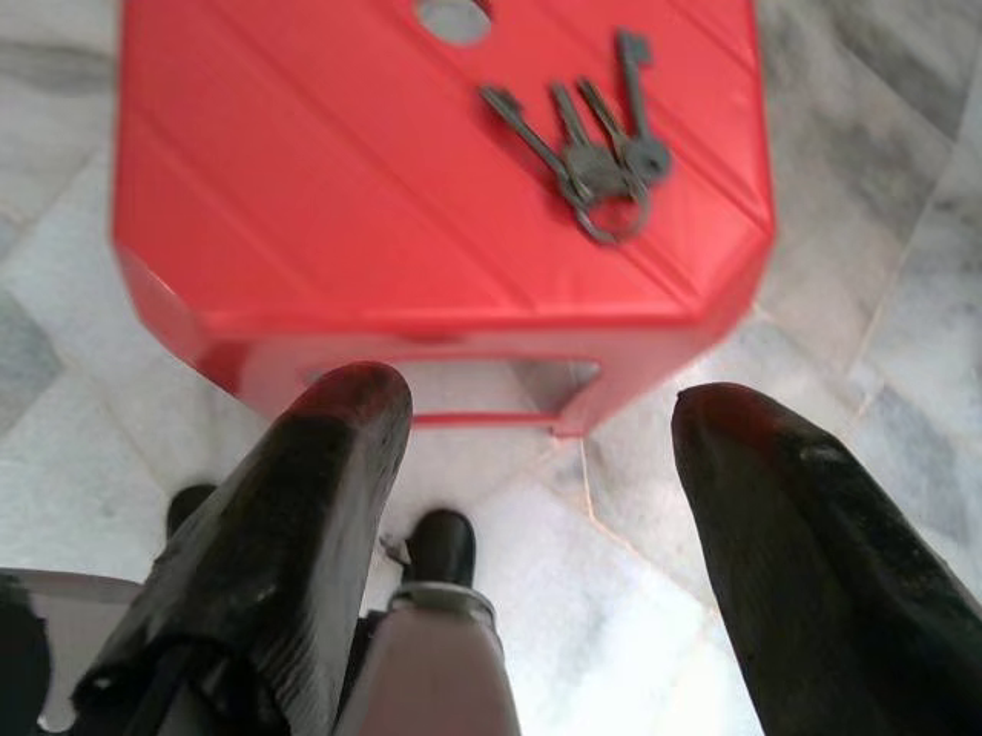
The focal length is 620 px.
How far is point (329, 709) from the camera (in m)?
0.067
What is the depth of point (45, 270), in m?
0.667
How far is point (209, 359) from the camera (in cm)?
25.9
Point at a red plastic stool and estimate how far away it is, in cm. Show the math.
Position in the image: (329, 207)
Edges: (115, 217), (772, 217)
Span in the image = 772 - 115 = 657 px
Actual span ≈ 26.4 cm
Distance from the camera = focal length * actual span / span in the image = 620 * 26.4 / 657 = 24.9 cm
